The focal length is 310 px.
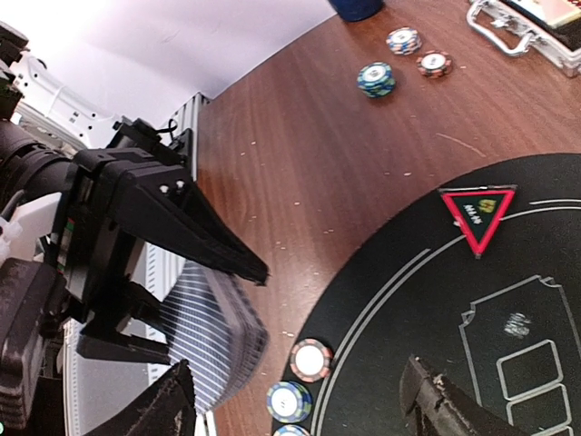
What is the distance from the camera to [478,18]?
295 millimetres

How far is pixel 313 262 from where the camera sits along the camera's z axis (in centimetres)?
30.3

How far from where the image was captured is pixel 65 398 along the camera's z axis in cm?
50.5

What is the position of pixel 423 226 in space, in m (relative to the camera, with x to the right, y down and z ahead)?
(0.112, 0.010, 0.252)

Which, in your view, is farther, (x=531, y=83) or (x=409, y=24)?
(x=409, y=24)

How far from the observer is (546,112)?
216 mm

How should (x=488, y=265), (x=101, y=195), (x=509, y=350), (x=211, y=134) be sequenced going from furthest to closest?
1. (x=211, y=134)
2. (x=488, y=265)
3. (x=509, y=350)
4. (x=101, y=195)

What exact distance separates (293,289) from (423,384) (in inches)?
9.13

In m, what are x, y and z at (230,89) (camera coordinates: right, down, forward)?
(-0.124, -0.241, 0.549)

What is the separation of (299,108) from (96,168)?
0.34 m

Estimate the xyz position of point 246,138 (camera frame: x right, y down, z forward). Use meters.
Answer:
(-0.073, -0.116, 0.450)

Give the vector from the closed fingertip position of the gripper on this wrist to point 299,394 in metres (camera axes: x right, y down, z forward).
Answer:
(0.002, 0.105, 0.151)

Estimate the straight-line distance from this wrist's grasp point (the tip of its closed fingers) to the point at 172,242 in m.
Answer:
0.07

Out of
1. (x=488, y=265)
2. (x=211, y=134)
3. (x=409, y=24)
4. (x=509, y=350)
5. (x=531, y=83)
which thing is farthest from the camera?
(x=211, y=134)

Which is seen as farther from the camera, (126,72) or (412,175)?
(126,72)

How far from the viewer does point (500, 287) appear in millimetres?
196

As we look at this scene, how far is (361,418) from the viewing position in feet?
0.70

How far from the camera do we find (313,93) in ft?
1.33

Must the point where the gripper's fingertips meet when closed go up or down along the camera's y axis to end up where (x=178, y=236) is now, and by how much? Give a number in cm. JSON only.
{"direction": "up", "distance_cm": 4.6}

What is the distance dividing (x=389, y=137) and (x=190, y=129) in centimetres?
40.0

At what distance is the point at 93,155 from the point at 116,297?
92 mm

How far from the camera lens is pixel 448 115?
278 millimetres

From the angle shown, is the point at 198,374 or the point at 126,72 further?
the point at 126,72

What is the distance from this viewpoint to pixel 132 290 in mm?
173

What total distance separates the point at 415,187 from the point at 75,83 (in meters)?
0.70

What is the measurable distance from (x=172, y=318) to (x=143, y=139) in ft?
1.19

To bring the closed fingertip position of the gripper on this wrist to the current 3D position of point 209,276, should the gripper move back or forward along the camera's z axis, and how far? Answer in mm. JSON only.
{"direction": "forward", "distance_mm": 47}
